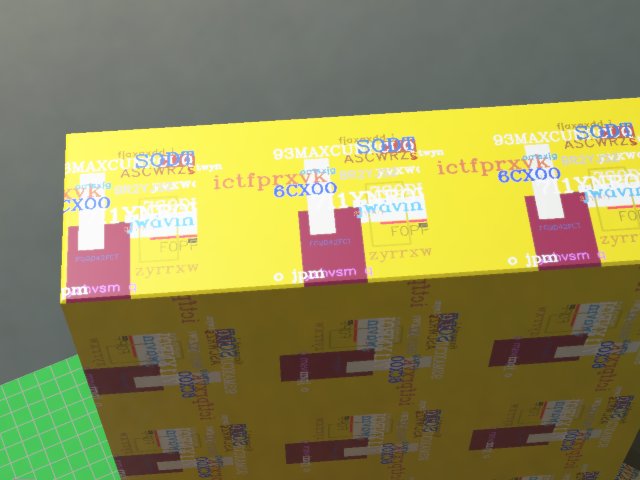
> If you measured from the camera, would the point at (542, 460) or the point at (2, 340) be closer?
The point at (542, 460)
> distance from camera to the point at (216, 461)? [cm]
43.7 cm
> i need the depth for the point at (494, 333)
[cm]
37.5 cm
